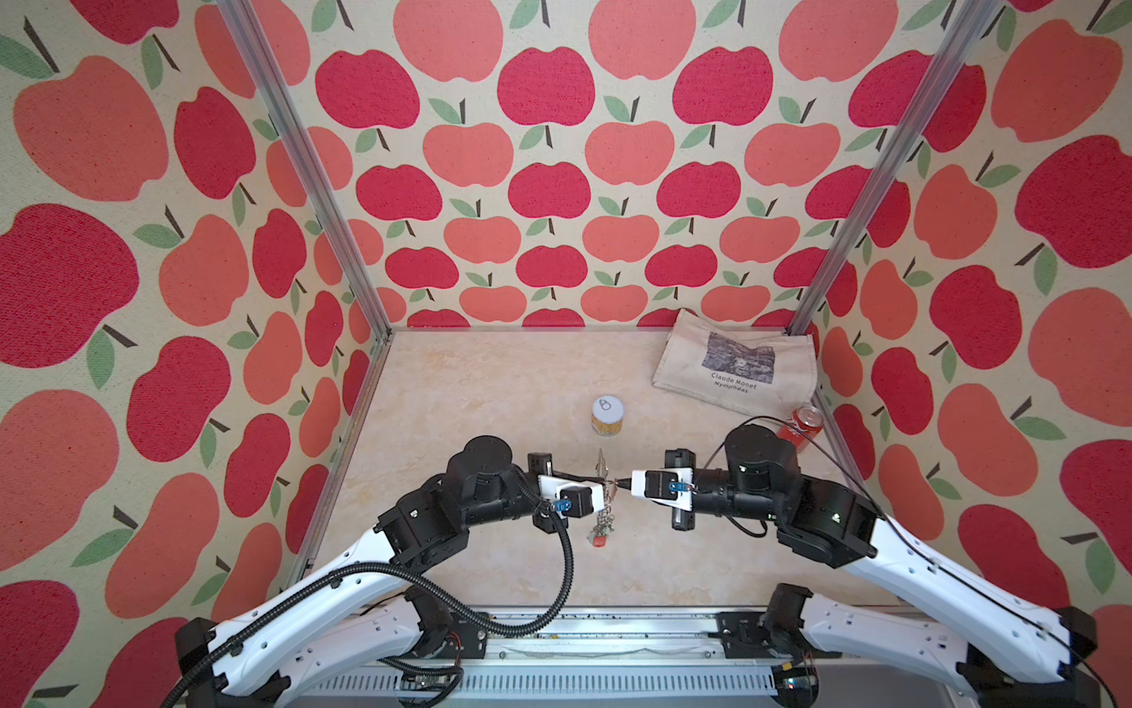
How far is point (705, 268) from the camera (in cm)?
113.5
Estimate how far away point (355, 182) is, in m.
0.958
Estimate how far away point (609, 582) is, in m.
0.813
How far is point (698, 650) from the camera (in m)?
0.735
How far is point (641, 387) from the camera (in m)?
1.114
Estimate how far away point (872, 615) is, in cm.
57.5
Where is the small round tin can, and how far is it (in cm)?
(608, 413), 99.4 cm
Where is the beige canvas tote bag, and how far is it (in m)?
(763, 375), 1.021 m
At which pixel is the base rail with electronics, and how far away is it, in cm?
(486, 657), 74.9 cm
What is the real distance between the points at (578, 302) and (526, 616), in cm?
77.5
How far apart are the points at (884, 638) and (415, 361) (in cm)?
109.2
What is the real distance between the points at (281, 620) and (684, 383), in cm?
89.6
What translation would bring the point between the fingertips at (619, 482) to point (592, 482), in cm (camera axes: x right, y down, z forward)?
-4.4, -2.3, -8.5
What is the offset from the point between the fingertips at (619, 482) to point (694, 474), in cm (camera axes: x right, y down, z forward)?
8.7, -2.8, -6.6
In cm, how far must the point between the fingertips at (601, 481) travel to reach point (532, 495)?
11.9
